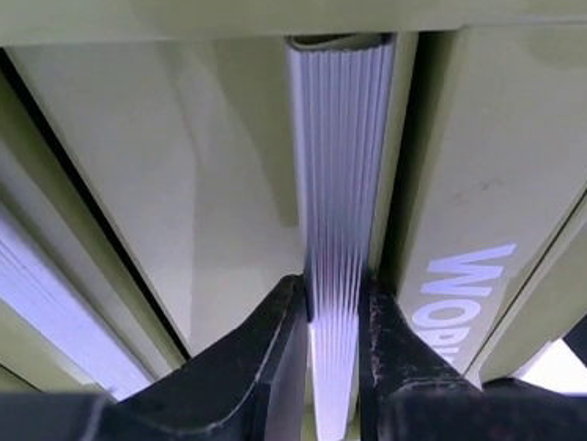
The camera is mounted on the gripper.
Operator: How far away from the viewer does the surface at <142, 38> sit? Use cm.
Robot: 7.1cm from the camera.
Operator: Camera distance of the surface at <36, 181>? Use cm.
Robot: It's about 10.5cm away.
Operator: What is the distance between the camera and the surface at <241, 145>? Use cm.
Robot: 10.0cm.
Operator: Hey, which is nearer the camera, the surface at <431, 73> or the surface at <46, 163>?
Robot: the surface at <431, 73>
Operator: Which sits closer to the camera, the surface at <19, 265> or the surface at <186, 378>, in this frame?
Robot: The nearer one is the surface at <186, 378>.
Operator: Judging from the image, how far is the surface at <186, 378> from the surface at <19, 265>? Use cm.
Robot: Estimated: 5.2cm.
